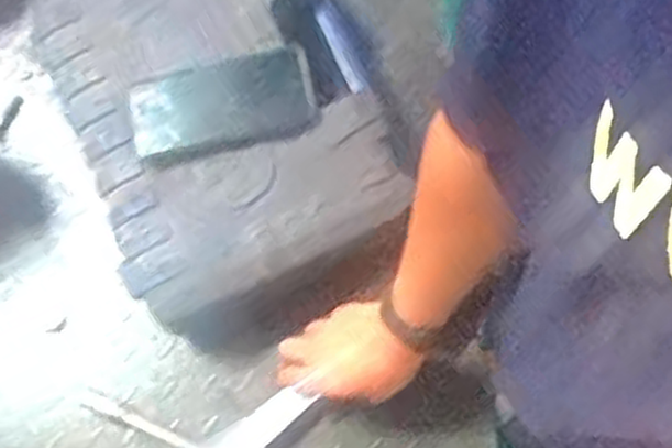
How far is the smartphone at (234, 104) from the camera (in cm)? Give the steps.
Edges: (131, 127), (313, 85)
Real size across the line of sight ~ 17.2 cm
Size in pixels = sqrt((313 - 131)**2 + (127 - 85)**2) = 187 px
Focal length ~ 870 px
Depth = focal length * real size / size in pixels = 870 * 17.2 / 187 = 80.0 cm
